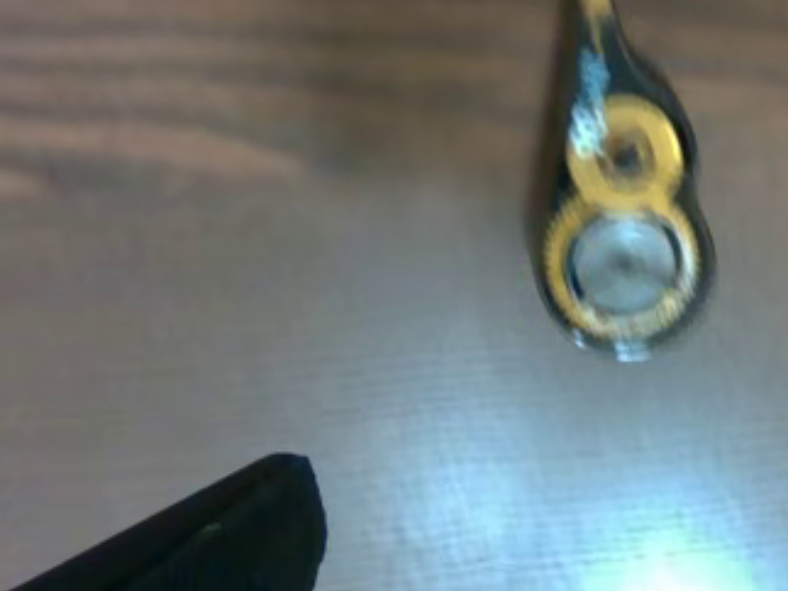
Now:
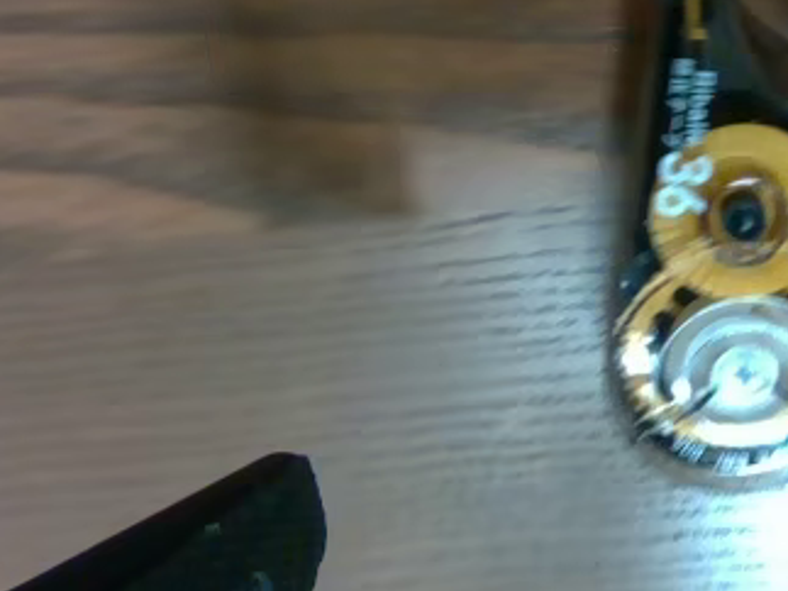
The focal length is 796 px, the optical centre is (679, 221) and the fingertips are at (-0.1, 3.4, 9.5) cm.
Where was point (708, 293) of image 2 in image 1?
[604, 212]
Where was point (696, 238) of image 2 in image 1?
[598, 174]
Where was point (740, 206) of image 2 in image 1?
[626, 156]
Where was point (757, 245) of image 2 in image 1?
[636, 181]
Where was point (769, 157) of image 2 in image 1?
[643, 122]
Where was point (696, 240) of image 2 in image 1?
[598, 175]
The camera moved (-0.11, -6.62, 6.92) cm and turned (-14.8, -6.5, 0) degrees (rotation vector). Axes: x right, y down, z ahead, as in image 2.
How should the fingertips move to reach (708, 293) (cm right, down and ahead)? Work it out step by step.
In image 1: (604, 212)
Lens distortion: small
Corrected for the turn = (604, 212) rotated by (14.8, 6.5, 0) degrees = (694, 1)
Parallax in y = 1 - 293 = -292 px
Pixels from centre = 1 - 221 = -220 px
Depth = (focal length * move down - pixels from centre * move ahead) / parallax = (796 * (-6.62) - (-220) * 6.92) / (-292) = (-5269.52 - (-1522.4)) / (-292) = -3747.12 / (-292) = 12.8 cm
Right of the camera = (x - centre x) * depth / focal length = (708 - 679) * 12.8 / 796 = 0.5 cm
Down from the camera = (y - centre y) * depth / focal length = (293 - 221) * 12.8 / 796 = 1.2 cm
Offset = (right, down, depth) - fingertips = (0.5, 1.2, 12.8) - (-0.1, 3.4, 9.5) = (0.6, -2.2, 3.3) cm
If I closed now, would that point be between the fingertips? no
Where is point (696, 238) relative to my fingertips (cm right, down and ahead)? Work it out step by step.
In image 1: (598, 174)
Lens distortion: small
Corrected for the turn = (598, 174) rotated by (14.8, 6.5, 0) degrees = (687, -40)
Parallax in y = -40 - 238 = -278 px
Pixels from centre = -40 - 221 = -261 px
Depth = (focal length * move down - pixels from centre * move ahead) / parallax = (796 * (-6.62) - (-261) * 6.92) / (-278) = (-5269.52 - (-1806.12)) / (-278) = -3463.4 / (-278) = 12.5 cm
Right of the camera = (x - centre x) * depth / focal length = (696 - 679) * 12.5 / 796 = 0.3 cm
Down from the camera = (y - centre y) * depth / focal length = (238 - 221) * 12.5 / 796 = 0.3 cm
Offset = (right, down, depth) - fingertips = (0.3, 0.3, 12.5) - (-0.1, 3.4, 9.5) = (0.4, -3.1, 3.0) cm
If I closed now, would that point be between the fingertips? no
